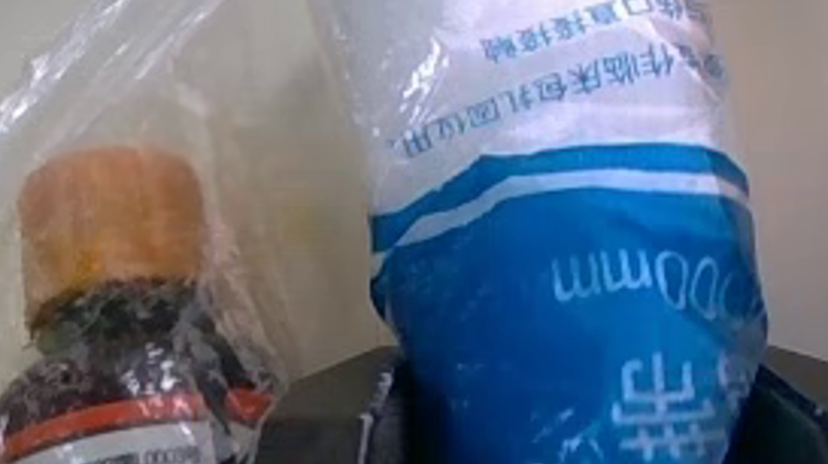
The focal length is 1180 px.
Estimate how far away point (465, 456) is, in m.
0.083
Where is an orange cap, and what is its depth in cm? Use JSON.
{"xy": [101, 213], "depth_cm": 12.0}
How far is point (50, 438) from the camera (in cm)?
11.2
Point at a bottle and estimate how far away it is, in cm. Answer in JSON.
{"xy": [134, 404], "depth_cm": 11.1}
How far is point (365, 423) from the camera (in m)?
0.077
